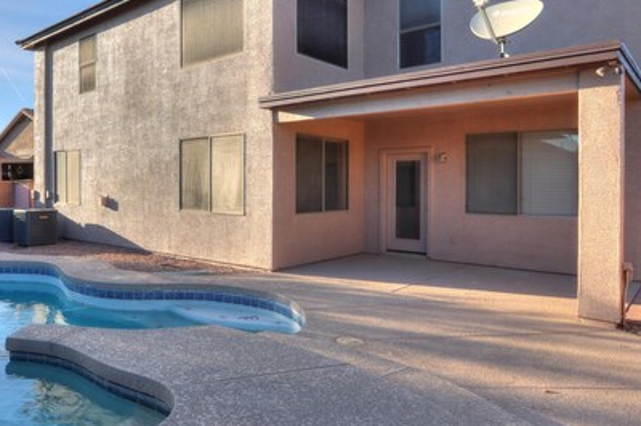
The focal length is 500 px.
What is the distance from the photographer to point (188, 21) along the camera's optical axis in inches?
401

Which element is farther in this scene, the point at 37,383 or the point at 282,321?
the point at 282,321

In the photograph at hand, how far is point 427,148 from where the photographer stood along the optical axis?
10545 mm

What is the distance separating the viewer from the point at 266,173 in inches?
352

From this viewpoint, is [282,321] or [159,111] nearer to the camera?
[282,321]

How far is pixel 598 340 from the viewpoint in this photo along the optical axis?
5.73 meters

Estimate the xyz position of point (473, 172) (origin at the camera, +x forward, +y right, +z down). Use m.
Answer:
(10.12, 2.89, -0.82)

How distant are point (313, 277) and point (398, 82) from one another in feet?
11.4

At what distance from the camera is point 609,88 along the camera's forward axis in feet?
20.0

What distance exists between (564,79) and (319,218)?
5.06 m

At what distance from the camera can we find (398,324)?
598 centimetres

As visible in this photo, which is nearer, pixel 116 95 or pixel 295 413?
pixel 295 413

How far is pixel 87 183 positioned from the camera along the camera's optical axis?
12.9 meters

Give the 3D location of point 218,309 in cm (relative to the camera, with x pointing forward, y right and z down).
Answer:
(743, -155, 145)

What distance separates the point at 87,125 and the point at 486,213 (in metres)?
10.2

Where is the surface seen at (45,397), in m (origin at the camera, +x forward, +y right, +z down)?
(4.28, -2.48, 1.67)

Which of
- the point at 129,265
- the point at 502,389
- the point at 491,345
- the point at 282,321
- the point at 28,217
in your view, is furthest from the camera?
the point at 28,217

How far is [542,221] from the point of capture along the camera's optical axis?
9.50 metres

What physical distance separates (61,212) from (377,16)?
402 inches

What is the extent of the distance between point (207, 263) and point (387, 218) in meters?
4.05

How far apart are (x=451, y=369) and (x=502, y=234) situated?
5.76 m

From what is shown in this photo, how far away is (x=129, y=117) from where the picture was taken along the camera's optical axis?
37.9 feet

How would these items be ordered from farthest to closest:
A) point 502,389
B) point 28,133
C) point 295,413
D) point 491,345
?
1. point 28,133
2. point 491,345
3. point 502,389
4. point 295,413
